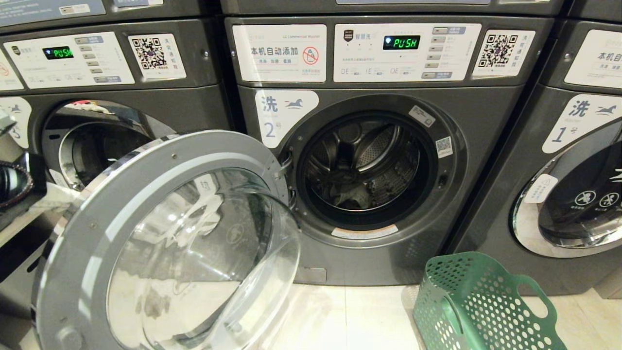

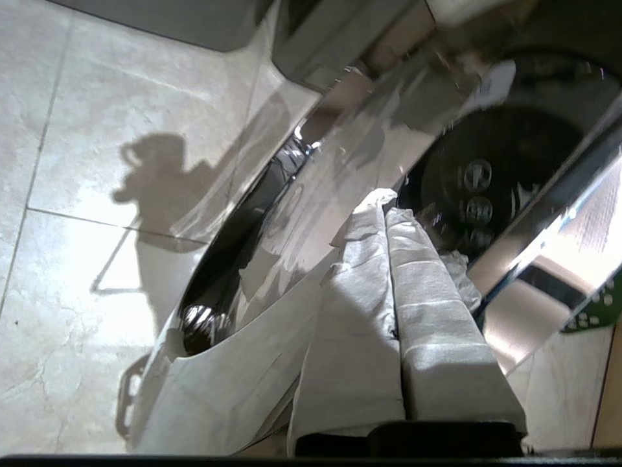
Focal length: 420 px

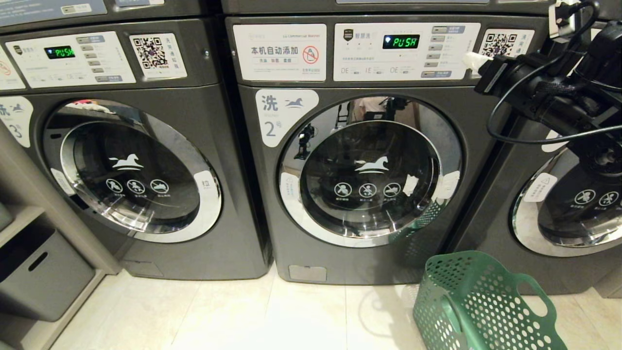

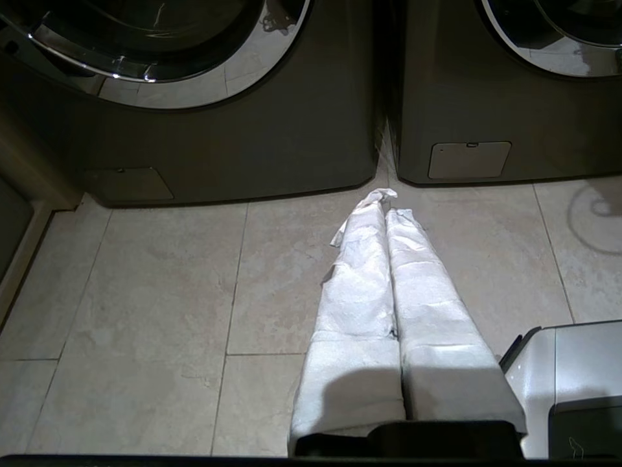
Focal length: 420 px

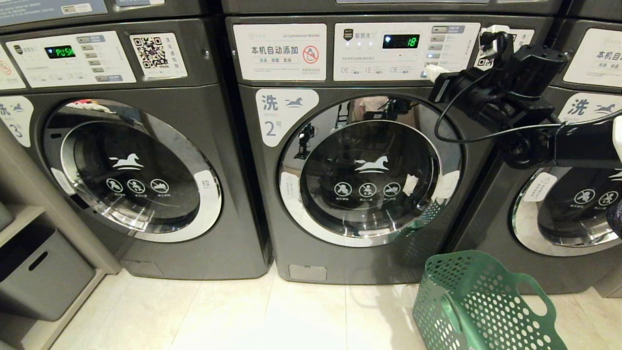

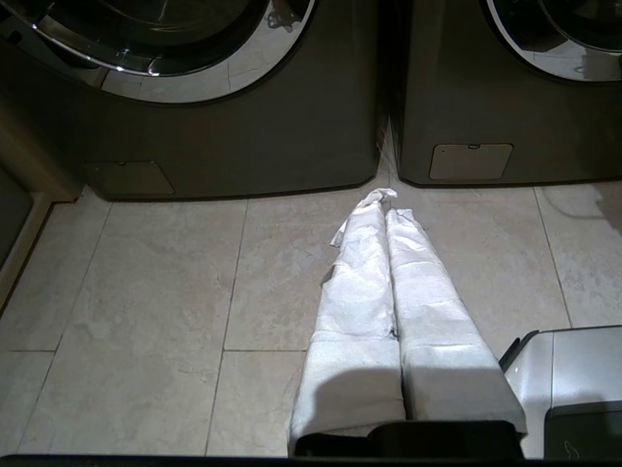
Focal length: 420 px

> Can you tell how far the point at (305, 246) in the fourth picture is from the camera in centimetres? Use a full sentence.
Looking through the camera, the point at (305, 246) in the fourth picture is about 94.9 cm away.
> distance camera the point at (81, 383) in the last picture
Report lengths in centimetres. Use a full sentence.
By my estimate, the point at (81, 383) in the last picture is 84.1 cm from the camera.
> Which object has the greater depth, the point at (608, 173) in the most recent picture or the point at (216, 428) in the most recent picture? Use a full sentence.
Looking at the point at (608, 173) in the most recent picture and the point at (216, 428) in the most recent picture, the one further back is the point at (608, 173) in the most recent picture.
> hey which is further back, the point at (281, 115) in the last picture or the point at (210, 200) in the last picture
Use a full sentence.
Comparing the point at (210, 200) in the last picture and the point at (281, 115) in the last picture, the more distant object is the point at (210, 200) in the last picture.
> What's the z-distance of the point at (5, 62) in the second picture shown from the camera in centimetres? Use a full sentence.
The estimated depth of the point at (5, 62) in the second picture shown from the camera is 77.7 cm.
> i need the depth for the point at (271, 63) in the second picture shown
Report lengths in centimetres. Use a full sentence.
From where the picture was taken, the point at (271, 63) in the second picture shown is about 93.3 cm away.
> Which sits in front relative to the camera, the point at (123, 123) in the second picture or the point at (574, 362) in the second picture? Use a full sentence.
Comparing the point at (123, 123) in the second picture and the point at (574, 362) in the second picture, the smaller distance from the camera belongs to the point at (123, 123) in the second picture.
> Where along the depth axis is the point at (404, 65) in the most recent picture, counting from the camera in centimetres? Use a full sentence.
In camera coordinates, the point at (404, 65) in the most recent picture has a depth of 75.5 cm.
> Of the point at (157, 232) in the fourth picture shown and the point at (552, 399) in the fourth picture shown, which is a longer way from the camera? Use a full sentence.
For the point at (157, 232) in the fourth picture shown versus the point at (552, 399) in the fourth picture shown, the deeper object is the point at (157, 232) in the fourth picture shown.
